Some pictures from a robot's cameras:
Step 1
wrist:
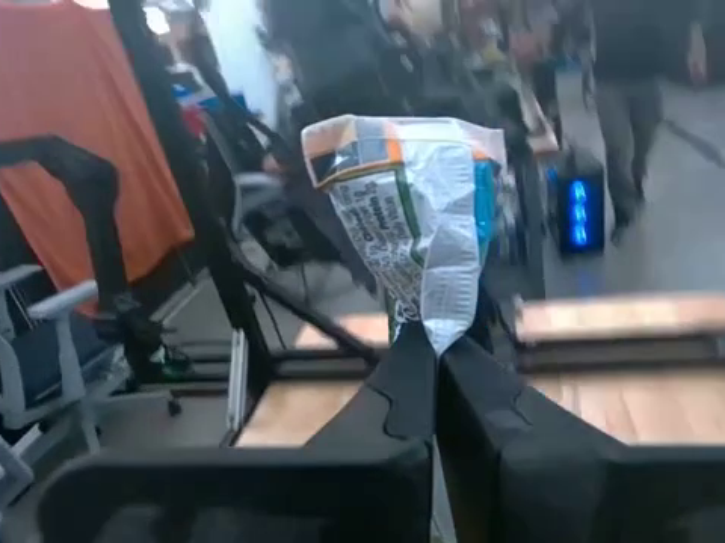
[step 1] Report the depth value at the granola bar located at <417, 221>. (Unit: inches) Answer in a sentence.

In camera coordinates, the granola bar located at <417, 221> has a depth of 3.8 inches.

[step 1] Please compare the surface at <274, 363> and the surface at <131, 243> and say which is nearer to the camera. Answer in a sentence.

Comparing how far the surface at <274, 363> and the surface at <131, 243> are from the camera, the nearer is the surface at <274, 363>.

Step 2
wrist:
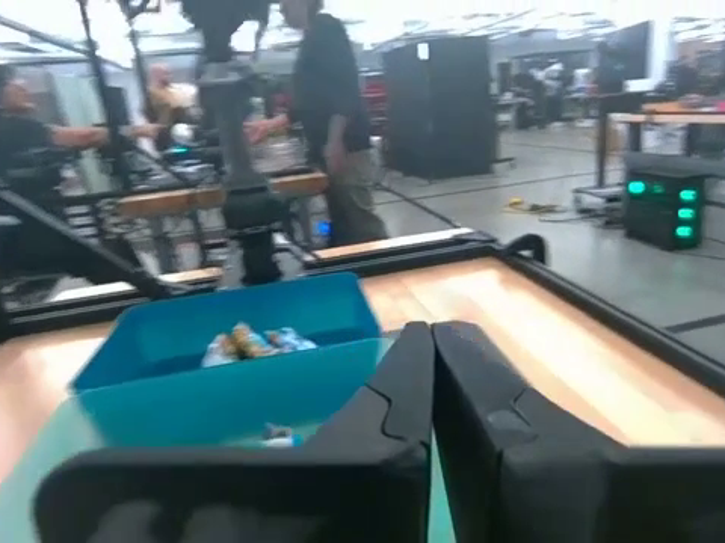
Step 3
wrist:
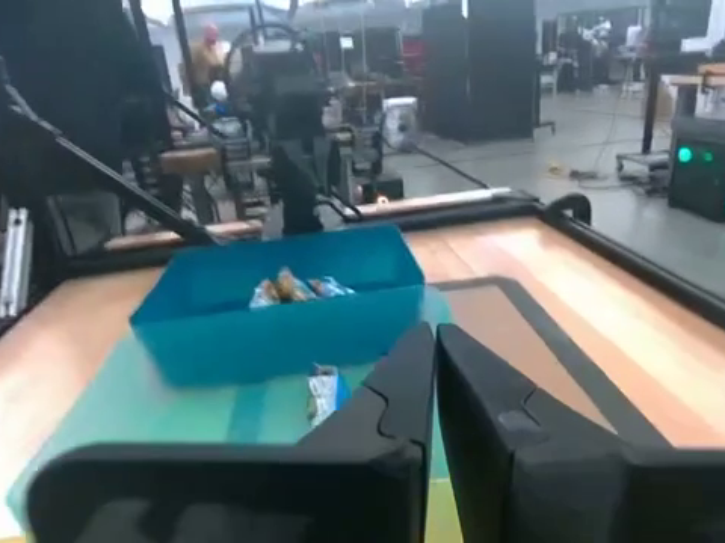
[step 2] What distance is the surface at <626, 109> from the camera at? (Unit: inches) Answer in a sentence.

Along the camera's viewing axis, the surface at <626, 109> is 156.6 inches out.

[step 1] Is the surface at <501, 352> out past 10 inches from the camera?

Yes.

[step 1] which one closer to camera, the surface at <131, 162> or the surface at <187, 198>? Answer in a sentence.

Of the surface at <131, 162> and the surface at <187, 198>, the camera is closer to the surface at <187, 198>.

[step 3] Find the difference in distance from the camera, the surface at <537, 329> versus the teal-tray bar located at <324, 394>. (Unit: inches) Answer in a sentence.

Along the optical axis, the surface at <537, 329> lies beyond the teal-tray bar located at <324, 394> by 3.7 inches.

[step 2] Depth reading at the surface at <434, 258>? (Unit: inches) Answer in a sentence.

In camera coordinates, the surface at <434, 258> has a depth of 30.8 inches.

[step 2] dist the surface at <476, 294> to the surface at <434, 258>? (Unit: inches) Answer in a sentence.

Going straight from the surface at <476, 294> to the surface at <434, 258> covers 6.0 inches.

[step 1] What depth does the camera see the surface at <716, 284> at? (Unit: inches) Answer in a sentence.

The distance from the camera to the surface at <716, 284> comes out to 89.1 inches.

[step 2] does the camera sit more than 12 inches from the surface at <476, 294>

Yes.

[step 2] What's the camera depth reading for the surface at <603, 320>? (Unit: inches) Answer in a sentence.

The z-distance from the camera to the surface at <603, 320> is 20.6 inches.

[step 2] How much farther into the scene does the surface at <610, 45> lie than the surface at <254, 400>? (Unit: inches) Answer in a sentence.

The surface at <610, 45> sits deeper in the scene than the surface at <254, 400>, by 143.5 inches.

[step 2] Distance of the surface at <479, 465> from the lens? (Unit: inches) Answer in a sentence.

The camera sees the surface at <479, 465> at a depth of 2.7 inches.

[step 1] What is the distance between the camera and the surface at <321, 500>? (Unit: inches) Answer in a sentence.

From where the picture was taken, the surface at <321, 500> is about 1.3 inches away.

